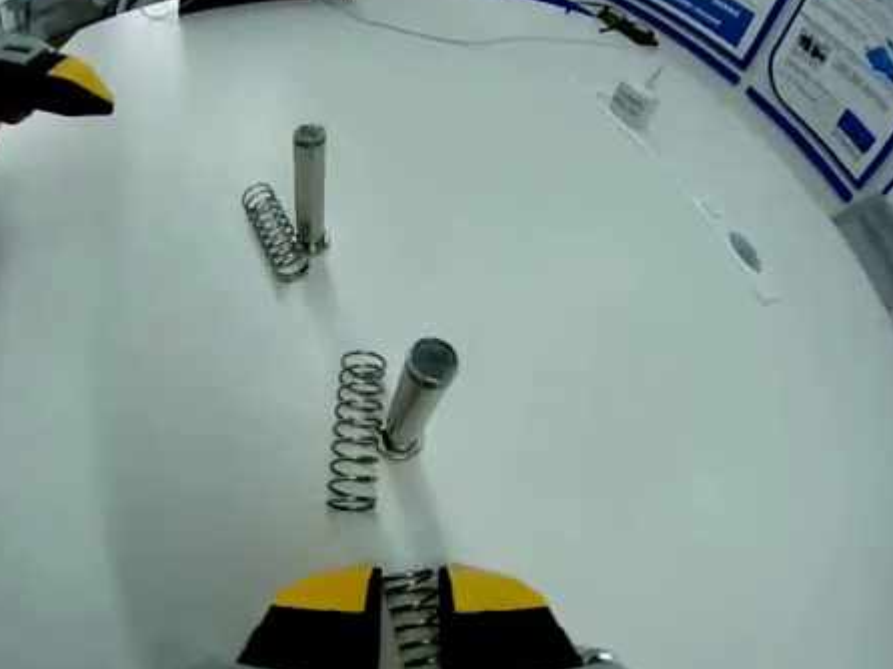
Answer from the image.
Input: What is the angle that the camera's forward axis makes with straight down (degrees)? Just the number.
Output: 35
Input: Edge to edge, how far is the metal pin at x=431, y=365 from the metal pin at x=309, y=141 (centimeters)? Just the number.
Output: 8
